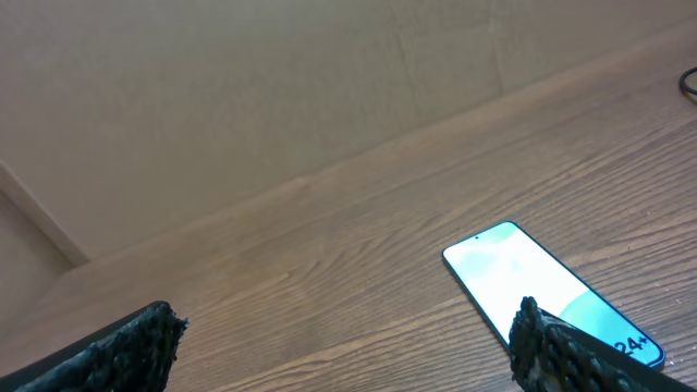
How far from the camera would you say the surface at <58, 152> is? 56.9 centimeters
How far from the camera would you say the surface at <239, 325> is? 36.7 centimeters
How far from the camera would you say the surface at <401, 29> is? 54.6 centimeters
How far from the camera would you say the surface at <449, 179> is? 44.9 centimeters
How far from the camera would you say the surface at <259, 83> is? 55.7 centimeters
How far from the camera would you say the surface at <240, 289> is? 41.7 centimeters
